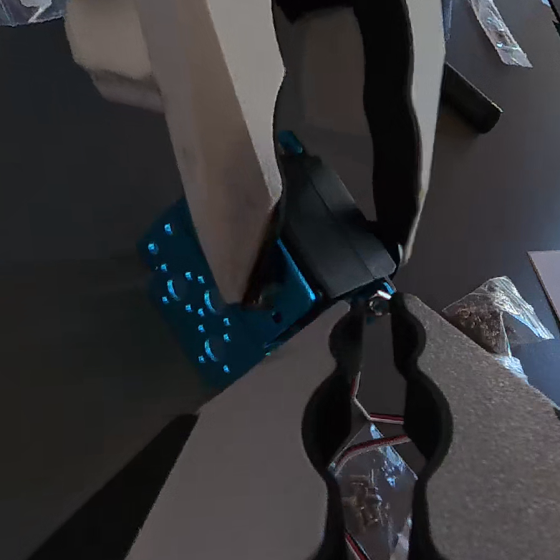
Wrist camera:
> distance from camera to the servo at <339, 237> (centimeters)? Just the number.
15.6
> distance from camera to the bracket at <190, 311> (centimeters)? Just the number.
17.6
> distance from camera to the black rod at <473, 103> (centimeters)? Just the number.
32.6
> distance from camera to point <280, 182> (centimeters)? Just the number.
12.9
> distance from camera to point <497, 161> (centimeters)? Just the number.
33.6
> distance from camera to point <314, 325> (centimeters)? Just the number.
11.9
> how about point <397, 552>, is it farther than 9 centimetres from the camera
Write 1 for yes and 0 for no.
1
